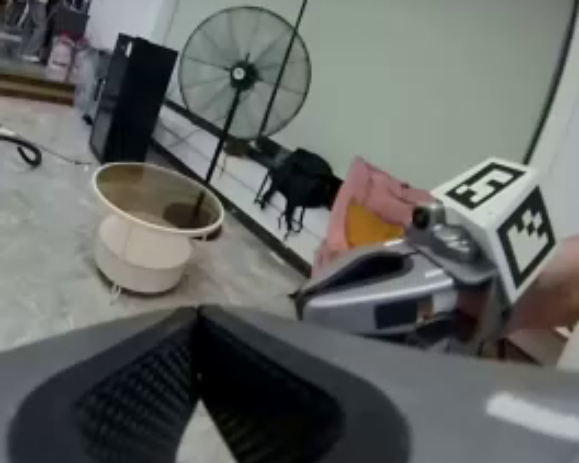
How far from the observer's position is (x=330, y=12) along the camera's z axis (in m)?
2.114

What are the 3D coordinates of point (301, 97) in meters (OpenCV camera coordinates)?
(0.090, -0.714, 1.731)

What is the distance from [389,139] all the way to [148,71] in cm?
177.9

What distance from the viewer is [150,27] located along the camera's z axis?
2.979m

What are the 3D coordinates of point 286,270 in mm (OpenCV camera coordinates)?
(-18, 253, 2205)

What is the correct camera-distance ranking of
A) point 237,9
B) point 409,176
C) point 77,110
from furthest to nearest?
1. point 77,110
2. point 409,176
3. point 237,9

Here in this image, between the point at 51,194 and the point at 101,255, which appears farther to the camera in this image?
the point at 51,194

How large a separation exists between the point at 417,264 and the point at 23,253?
1569 mm

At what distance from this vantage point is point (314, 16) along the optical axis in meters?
2.178

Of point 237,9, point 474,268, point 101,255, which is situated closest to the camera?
point 474,268

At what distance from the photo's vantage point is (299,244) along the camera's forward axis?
2.245m

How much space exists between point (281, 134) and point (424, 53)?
1.140 metres

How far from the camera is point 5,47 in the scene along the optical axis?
3.005 meters

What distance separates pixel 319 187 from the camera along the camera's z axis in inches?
85.39

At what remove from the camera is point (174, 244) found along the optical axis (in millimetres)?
1452

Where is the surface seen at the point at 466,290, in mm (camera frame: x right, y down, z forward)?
(124, 44, 240)

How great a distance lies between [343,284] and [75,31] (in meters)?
4.889

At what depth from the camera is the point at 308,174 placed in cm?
214.7

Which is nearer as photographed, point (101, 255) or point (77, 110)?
point (101, 255)

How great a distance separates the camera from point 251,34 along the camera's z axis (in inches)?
64.81

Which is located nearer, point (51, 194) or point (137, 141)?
point (51, 194)

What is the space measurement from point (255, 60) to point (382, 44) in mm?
885

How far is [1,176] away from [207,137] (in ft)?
5.704
